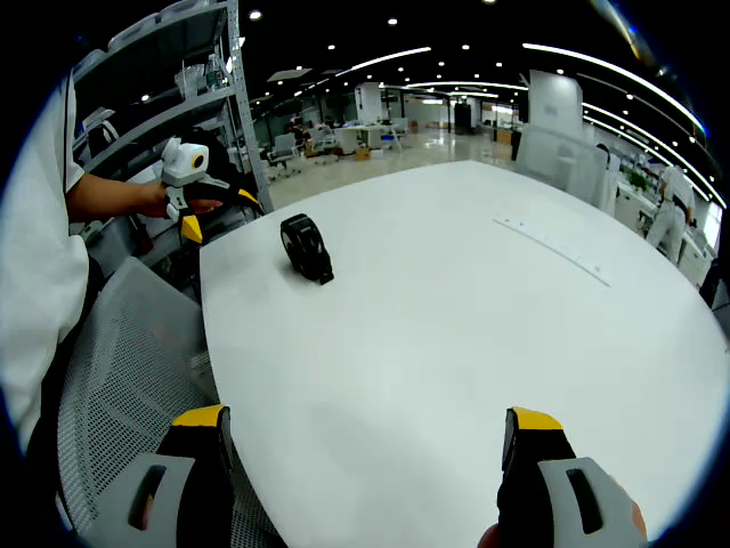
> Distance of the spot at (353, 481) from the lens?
5.8 inches.
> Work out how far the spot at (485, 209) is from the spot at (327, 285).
15.2 inches.
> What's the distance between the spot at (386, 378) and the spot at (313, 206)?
20.1 inches.
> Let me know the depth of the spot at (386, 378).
8.6 inches.
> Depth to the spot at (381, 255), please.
14.9 inches.
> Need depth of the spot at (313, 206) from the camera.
23.4 inches.
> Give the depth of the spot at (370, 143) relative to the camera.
164.9 inches.
